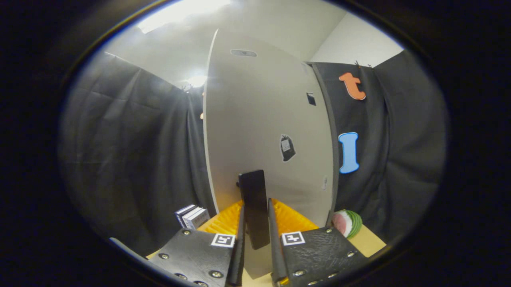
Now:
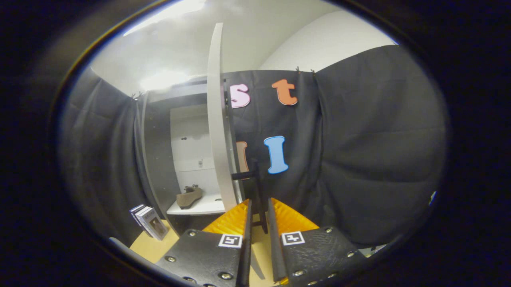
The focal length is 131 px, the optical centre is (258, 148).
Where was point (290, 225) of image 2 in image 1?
on the gripper
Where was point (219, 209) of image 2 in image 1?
hidden
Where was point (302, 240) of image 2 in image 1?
on the gripper
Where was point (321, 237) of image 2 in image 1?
on the gripper
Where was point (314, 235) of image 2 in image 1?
on the gripper
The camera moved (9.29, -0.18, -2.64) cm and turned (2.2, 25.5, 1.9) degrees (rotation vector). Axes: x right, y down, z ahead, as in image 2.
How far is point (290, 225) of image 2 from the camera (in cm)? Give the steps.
Match in image 1: it moves with the camera, so can't triangulate
Estimated depth ≈ 8.4 cm
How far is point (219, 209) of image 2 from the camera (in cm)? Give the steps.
Match in image 1: hidden, so can't triangulate
Estimated depth ≈ 46.3 cm
